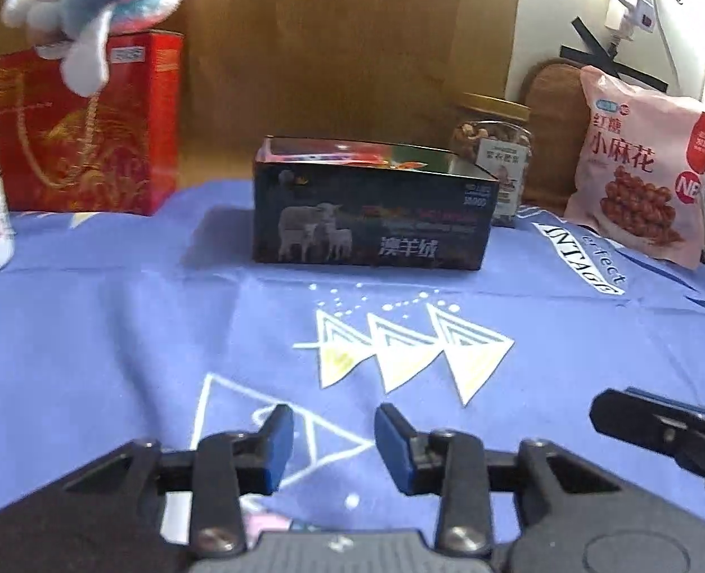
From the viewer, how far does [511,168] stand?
45.0 cm

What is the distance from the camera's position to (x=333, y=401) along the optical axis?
0.718 ft

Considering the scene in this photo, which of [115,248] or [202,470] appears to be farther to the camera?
[115,248]

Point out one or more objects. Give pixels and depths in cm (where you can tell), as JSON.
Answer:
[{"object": "pink snack bag", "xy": [647, 167], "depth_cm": 42.2}, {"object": "clear nut jar", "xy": [495, 167]}, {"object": "blue tablecloth", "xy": [104, 336], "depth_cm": 23.4}, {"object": "dark box", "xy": [373, 204], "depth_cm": 32.4}, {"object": "red gift box", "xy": [89, 127], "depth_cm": 33.8}]

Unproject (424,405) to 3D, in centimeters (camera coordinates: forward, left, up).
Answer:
(22.4, -4.0, -6.5)

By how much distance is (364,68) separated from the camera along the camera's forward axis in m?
0.464

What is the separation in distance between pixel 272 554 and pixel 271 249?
0.968ft

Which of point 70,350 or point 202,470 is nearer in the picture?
point 202,470

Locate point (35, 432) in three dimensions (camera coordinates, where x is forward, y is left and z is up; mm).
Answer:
(164, 167, -74)

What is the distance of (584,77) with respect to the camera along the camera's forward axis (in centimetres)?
45.8

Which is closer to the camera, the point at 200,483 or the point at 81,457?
the point at 200,483

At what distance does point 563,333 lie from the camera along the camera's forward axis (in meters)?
0.296

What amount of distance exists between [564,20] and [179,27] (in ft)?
1.637

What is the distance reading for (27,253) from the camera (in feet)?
0.997

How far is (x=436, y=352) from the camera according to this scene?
0.862 ft

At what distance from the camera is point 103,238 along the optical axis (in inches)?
13.21

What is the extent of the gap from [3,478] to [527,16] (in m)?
0.679

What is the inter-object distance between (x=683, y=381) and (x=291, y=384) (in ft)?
1.005
